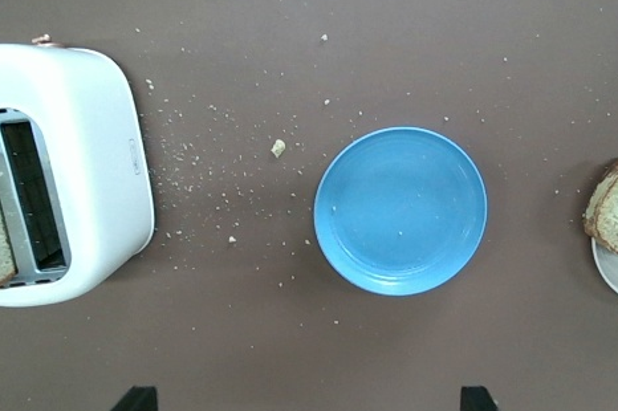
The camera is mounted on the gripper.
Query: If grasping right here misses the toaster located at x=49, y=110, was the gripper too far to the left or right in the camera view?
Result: right
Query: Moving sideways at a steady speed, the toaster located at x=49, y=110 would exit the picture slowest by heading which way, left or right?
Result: right
